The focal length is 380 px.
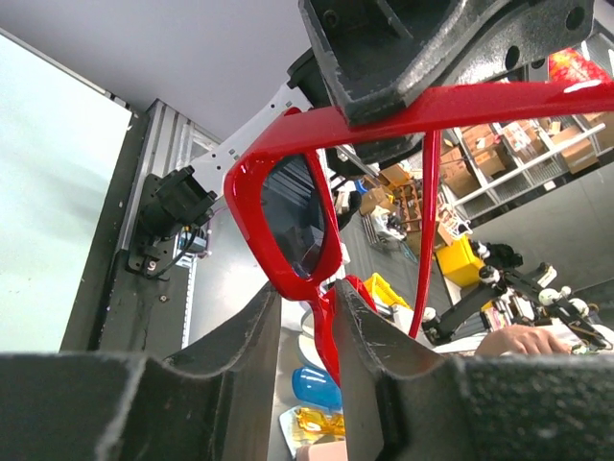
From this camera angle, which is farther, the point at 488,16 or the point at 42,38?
the point at 42,38

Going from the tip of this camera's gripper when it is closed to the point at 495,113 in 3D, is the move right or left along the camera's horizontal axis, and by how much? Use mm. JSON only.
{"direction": "right", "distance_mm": 40}

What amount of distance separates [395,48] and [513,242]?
15.603 ft

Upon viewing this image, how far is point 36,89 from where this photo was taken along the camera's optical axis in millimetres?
593

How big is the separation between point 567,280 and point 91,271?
5078mm

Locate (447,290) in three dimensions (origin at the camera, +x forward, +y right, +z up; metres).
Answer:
(4.146, 1.522, -0.631)

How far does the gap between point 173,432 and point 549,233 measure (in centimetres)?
486.6

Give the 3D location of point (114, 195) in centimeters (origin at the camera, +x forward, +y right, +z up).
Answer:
(61.2, -32.1, 6.3)

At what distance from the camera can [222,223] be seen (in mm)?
766

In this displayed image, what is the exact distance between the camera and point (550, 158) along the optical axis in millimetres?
3727

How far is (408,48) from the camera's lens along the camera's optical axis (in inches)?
3.81

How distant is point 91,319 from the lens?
495 millimetres

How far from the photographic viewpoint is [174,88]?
2.524ft

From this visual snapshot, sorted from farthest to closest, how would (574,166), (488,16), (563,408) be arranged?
(574,166) → (488,16) → (563,408)

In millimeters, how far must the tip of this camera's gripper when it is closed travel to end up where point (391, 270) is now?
3261

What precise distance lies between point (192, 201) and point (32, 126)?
0.271 m

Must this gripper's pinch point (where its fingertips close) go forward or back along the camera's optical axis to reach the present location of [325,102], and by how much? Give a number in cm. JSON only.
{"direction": "forward", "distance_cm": 36.4}

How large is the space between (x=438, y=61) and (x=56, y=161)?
62.4 centimetres

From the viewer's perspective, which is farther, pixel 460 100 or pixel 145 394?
pixel 460 100

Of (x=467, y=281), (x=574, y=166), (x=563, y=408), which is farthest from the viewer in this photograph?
(x=467, y=281)

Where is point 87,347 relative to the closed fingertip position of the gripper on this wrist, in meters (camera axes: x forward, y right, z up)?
(0.327, -0.284, -0.128)

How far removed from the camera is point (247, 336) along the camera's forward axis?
8.8 centimetres

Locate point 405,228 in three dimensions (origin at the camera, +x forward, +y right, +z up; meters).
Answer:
(3.595, 0.911, 0.052)

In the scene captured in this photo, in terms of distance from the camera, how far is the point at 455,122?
0.081 metres

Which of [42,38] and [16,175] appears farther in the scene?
[42,38]

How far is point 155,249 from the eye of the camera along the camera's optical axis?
1.983 ft

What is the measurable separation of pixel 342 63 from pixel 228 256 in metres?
0.664
